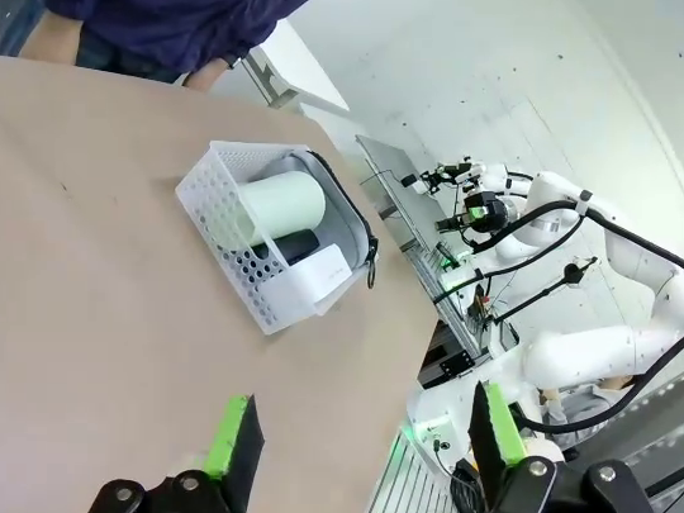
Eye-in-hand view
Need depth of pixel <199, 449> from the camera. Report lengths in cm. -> ~33.1 cm
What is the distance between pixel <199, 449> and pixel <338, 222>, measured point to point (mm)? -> ~376 mm
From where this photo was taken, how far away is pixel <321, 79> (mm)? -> ~1553 mm
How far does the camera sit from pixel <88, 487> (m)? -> ~0.233 m
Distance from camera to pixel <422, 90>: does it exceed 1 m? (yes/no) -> Yes
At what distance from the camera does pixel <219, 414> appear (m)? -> ~0.370 m
